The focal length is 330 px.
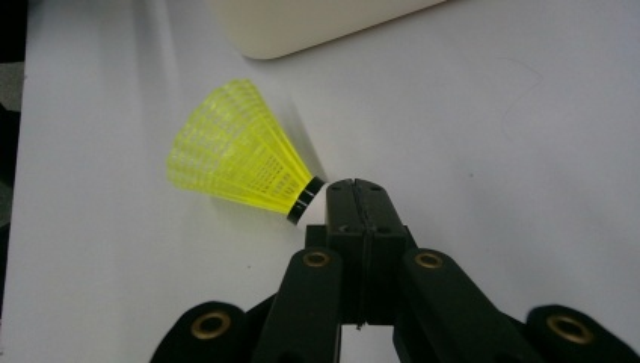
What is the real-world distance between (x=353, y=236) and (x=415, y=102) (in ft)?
0.48

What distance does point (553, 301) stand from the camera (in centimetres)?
14.2

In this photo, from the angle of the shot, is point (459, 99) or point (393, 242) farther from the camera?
point (459, 99)

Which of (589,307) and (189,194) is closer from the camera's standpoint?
(589,307)

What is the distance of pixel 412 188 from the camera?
0.17 metres

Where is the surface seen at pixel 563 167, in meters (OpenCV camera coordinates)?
(0.128, -0.008, 0.170)

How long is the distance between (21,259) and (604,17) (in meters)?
0.39

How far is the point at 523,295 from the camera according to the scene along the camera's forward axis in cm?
14.5

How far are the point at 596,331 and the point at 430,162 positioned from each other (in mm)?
134

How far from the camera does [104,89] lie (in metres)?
0.24

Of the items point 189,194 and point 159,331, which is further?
point 189,194

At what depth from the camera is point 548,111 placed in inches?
7.29

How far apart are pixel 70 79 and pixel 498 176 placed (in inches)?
11.95

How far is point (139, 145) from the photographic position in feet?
0.69

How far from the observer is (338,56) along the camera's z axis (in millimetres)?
223

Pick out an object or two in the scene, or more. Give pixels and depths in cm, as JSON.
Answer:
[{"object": "shuttlecock", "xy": [234, 155], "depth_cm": 15.3}]

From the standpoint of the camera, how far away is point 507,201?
16.5 cm

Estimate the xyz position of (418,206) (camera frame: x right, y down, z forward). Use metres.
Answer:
(0.052, 0.012, 0.169)
